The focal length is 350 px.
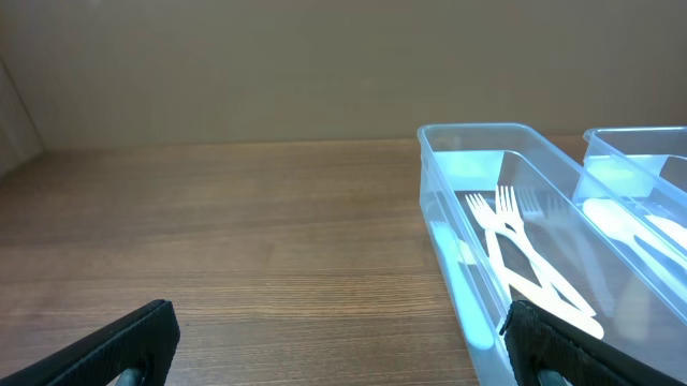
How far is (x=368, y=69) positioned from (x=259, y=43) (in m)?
0.176

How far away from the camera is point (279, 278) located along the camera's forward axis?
1.127ft

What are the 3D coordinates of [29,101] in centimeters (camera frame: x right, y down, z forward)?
(-53.6, -15.8, 58.6)

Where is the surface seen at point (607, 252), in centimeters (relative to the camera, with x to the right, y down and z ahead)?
(24.4, 5.4, 32.1)

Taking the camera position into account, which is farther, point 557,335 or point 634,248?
point 634,248

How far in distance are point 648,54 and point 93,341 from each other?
0.761 metres

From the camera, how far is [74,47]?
54.1 cm

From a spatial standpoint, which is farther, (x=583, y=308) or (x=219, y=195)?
(x=219, y=195)

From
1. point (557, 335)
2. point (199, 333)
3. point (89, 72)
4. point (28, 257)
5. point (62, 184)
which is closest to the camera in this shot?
point (557, 335)

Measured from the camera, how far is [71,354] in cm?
6.3

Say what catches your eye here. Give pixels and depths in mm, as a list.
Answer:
- forks [515,241]: 370 mm

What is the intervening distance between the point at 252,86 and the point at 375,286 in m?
0.405

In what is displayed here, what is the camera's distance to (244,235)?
40.2 cm

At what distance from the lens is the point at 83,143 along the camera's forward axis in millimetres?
628

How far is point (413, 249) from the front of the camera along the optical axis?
374mm

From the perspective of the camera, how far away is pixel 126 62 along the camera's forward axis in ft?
1.818

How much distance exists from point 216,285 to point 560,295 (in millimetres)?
318

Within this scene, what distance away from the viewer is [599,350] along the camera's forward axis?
6.6cm
